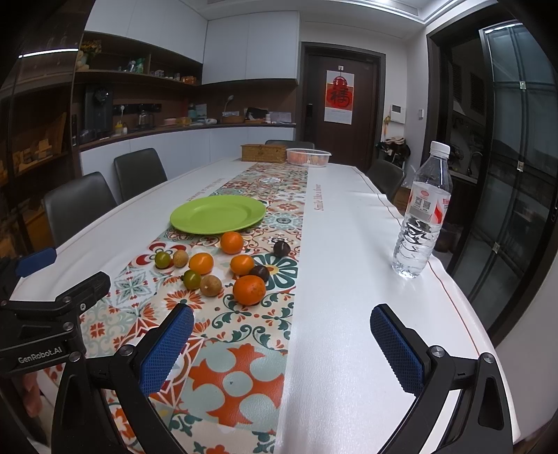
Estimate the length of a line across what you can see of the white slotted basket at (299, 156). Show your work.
True size ≈ 23.6 cm
Edges: (286, 156), (328, 159)
Size in pixels = √((328 - 286)² + (159 - 156)²) = 42 px
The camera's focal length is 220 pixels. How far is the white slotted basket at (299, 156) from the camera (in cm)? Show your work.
Depth = focal length × true size / size in pixels = 220 × 23.6 / 42 = 123.6 cm
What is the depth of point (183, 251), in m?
0.317
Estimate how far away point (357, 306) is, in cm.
26.6
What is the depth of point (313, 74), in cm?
197.2
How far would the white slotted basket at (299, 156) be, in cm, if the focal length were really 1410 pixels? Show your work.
Depth = focal length × true size / size in pixels = 1410 × 23.6 / 42 = 792.3 cm
